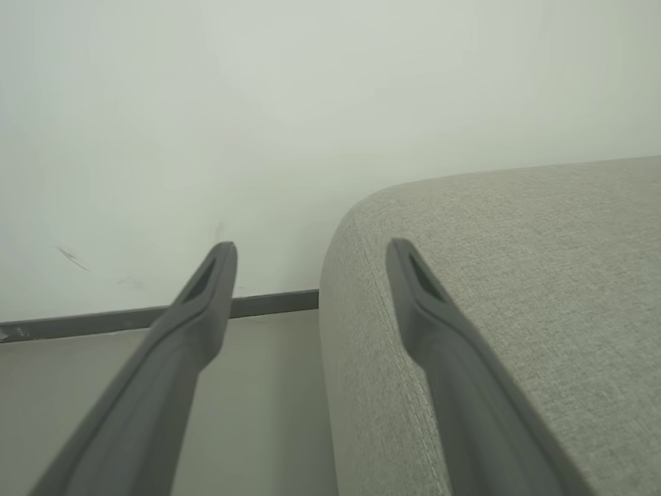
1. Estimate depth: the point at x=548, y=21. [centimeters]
About 55 centimeters.
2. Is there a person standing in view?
No, there is no person in view.
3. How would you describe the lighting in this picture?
The lighting is soft and even, with a slightly dim, greenish cast.
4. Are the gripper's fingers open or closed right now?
The gripper is open, with a clear gap between its two fingers.
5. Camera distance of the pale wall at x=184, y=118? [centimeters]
About 55 centimeters.
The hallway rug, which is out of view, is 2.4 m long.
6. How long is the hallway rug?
2.4 m
